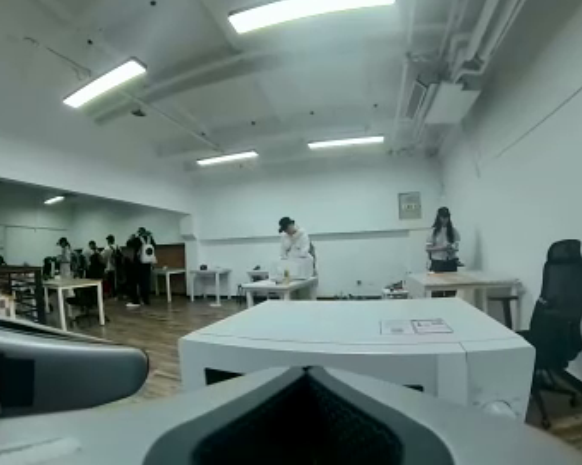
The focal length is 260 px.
Estimate the camera's range to the surface at (213, 364). I need it in centimeters.
Answer:
Around 31 centimeters.
Distance between the surface at (139, 255) and the surface at (355, 294) please
I need it in centimeters.
Answer:
Around 471 centimeters.
How much distance separates the camera from the surface at (285, 28)? I need it in centimeters.
Answer:
Around 243 centimeters.
is the surface at (139, 255) more distant from the lens than the surface at (129, 153)
(yes/no)
Answer:
Yes.
Compute the depth of the surface at (166, 308) in camera coordinates. I need it in centimeters.
Answer:
Around 504 centimeters.
Let me check the distance from the surface at (129, 153) to the surface at (285, 28). I need it in centimeters.
Answer:
Around 368 centimeters.
